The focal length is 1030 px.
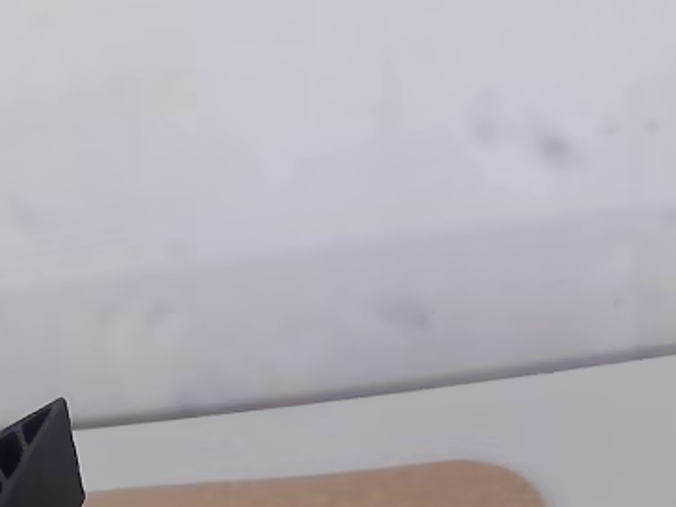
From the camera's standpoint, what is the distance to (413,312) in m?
0.839

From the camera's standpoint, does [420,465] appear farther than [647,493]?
Yes

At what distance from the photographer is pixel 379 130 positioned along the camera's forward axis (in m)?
0.754

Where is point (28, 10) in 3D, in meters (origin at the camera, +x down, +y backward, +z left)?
(-0.184, -0.710, 0.236)

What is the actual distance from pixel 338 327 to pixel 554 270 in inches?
7.19

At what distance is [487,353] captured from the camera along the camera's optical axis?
2.813ft

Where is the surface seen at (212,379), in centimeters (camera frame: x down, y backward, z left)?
(10.9, -88.5, 11.0)

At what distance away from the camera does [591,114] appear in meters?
0.739

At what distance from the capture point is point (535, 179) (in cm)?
76.9

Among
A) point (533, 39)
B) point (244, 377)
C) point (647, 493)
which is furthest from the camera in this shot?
point (244, 377)

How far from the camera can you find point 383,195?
0.783 metres

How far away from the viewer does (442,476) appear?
451mm

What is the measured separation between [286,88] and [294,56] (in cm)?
2.6

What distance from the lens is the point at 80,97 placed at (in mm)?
748

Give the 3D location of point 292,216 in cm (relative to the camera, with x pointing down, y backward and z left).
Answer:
(-2.9, -79.5, 3.5)

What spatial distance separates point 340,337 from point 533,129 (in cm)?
24.1

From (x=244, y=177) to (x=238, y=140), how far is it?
32 mm

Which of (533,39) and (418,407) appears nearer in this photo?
(418,407)

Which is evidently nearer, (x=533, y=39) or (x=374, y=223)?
(x=533, y=39)

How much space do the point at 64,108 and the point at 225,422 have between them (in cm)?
34.7

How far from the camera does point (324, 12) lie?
2.322ft

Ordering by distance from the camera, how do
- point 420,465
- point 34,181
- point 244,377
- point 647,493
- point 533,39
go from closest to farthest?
point 647,493 < point 420,465 < point 533,39 < point 34,181 < point 244,377

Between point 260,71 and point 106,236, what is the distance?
0.633 feet
